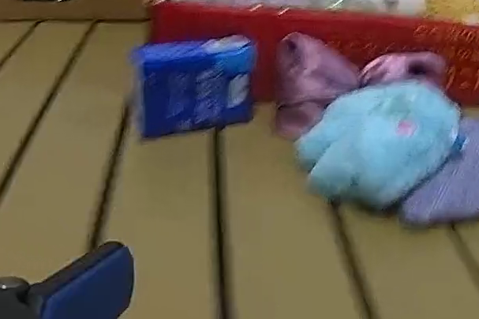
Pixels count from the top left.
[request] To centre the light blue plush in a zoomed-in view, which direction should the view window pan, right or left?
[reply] Right
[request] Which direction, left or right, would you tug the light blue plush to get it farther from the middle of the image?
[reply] Right
